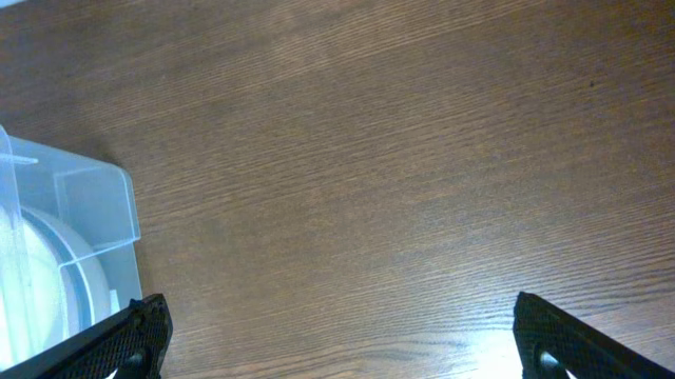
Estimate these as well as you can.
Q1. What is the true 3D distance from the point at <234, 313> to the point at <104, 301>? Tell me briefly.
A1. Looks like 10.9 cm.

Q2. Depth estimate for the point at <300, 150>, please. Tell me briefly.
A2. 31.5 cm, roughly.

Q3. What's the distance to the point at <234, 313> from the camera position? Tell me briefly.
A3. Looks like 31.4 cm.

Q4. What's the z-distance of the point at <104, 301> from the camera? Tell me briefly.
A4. Somewhere near 29.1 cm.

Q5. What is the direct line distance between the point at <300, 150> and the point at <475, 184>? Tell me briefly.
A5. Somewhere around 16.0 cm.

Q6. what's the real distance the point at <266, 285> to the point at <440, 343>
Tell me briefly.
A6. I get 16.3 cm.

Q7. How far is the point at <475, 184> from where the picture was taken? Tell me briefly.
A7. 30.2 cm.

